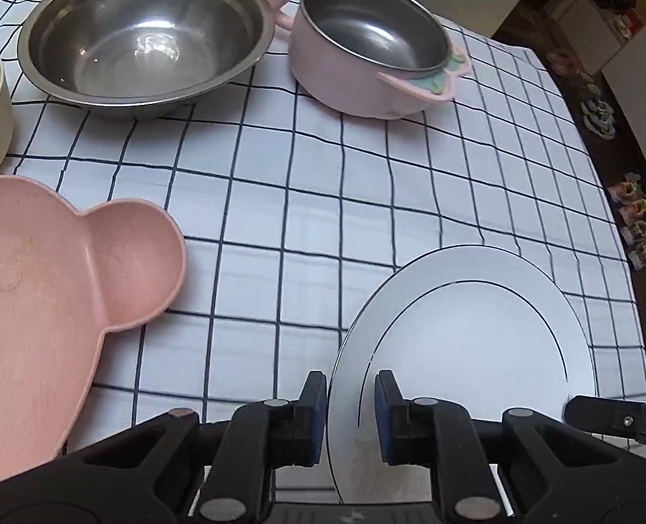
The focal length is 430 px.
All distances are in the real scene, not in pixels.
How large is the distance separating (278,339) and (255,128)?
0.150 m

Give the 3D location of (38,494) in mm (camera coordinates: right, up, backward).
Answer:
(-49, -38, -54)

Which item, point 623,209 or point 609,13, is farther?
point 609,13

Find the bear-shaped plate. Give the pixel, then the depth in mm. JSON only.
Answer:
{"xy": [8, 298], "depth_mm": 198}

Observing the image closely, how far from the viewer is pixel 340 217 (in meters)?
0.287

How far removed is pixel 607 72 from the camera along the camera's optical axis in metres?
1.869

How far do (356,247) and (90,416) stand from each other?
0.190m

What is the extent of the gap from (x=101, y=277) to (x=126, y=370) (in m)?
0.051

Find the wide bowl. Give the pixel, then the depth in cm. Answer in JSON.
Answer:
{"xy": [147, 37], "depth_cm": 30.6}

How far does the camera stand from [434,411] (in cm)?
9.6

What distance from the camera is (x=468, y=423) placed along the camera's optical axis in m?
0.086

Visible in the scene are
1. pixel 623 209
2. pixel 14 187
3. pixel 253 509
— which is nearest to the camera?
pixel 253 509

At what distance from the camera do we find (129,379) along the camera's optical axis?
20.7 centimetres

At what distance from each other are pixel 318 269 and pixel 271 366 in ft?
0.220

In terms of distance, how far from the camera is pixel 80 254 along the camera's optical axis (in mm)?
209

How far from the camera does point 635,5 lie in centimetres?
183.4

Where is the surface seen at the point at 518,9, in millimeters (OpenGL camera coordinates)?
(1211, 1628, -2216)

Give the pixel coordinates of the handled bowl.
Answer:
(368, 48)

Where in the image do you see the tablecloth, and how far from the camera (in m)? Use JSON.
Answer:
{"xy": [298, 182], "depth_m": 0.287}

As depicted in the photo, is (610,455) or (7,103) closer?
(610,455)

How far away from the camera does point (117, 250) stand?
0.216 metres
